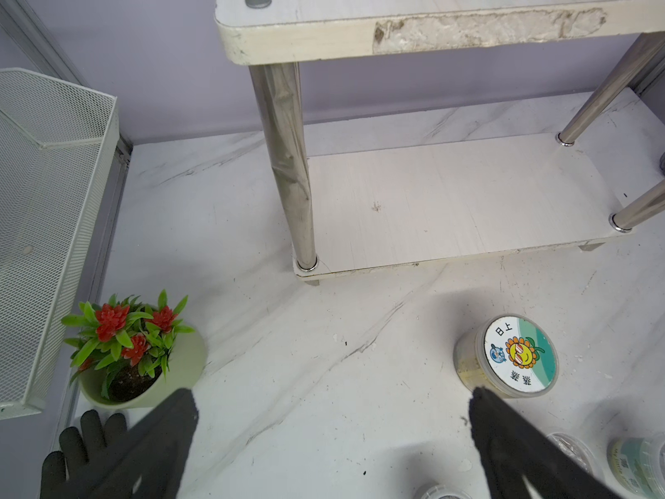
How far forward of the tool tip is the potted plant, along the tool axis? Roughly is fine.
The forward distance from the fingertips along the gripper's axis to the potted plant is 139 mm.

Estimate the distance from the fingertips to the sunflower-lidded jar. Roughly is fine.
Distance from the fingertips to the sunflower-lidded jar: 290 mm.

Estimate how far the potted plant sits to the left or right of the gripper tips. Roughly is fine.
In the left-right direction, the potted plant is displaced from the claw by 201 mm to the left.

